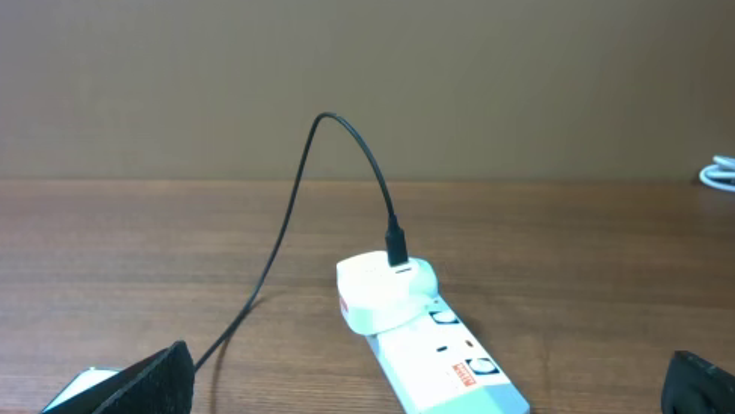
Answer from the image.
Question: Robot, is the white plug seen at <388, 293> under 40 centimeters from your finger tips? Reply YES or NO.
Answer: YES

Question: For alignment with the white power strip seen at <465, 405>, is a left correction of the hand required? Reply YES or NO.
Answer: NO

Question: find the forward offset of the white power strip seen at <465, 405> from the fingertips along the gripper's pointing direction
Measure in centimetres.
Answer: 13.8 centimeters

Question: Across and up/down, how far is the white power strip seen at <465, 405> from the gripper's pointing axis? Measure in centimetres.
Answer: right 2.1 centimeters; down 16.2 centimeters

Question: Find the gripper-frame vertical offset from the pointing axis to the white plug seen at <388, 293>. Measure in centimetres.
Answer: down 13.2 centimeters

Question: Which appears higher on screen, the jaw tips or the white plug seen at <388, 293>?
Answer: the white plug seen at <388, 293>

